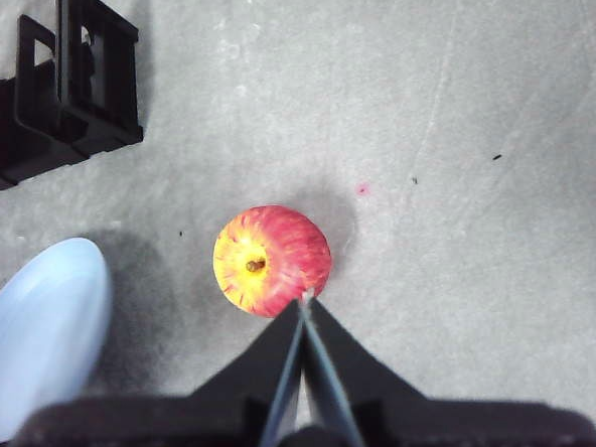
* **the apple at pixel column 271, row 260 depth value:** 28 centimetres
* **distance the plate rack at pixel column 70, row 77 to the surface at column 273, row 231:** 22 centimetres
* **excess range of the surface at column 170, row 274 relative to the surface at column 443, row 302:** 9 centimetres
* **the apple at pixel column 271, row 260 → the surface at column 494, row 19 length:** 22 centimetres
